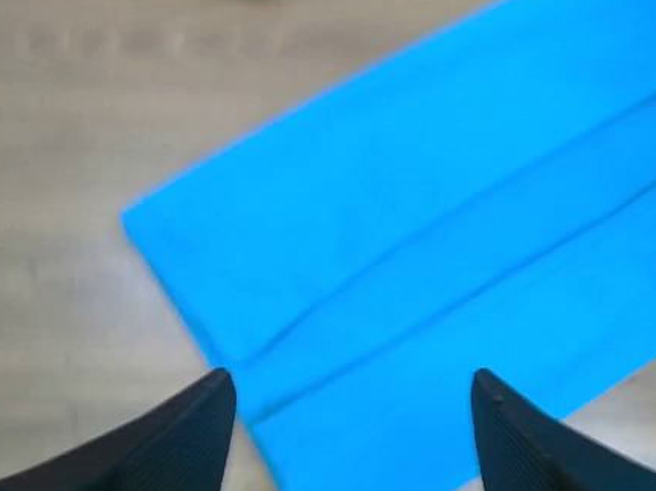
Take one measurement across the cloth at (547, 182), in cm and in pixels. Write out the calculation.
Real size ≈ 23.5 cm
Endpoints: (456, 24), (651, 361)
Size in the image = sqrt((651 - 456)^2 + (361 - 24)^2) = 389 px
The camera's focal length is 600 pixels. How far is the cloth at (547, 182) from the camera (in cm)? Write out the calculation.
Distance from the camera = focal length * real size / size in the image = 600 * 23.5 / 389 = 36.2 cm
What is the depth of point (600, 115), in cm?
36.1
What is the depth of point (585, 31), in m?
0.361
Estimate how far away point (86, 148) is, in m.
0.335
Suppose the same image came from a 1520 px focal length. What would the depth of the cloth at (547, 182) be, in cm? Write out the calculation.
Distance from the camera = focal length * real size / size in the image = 1520 * 23.5 / 389 = 91.8 cm
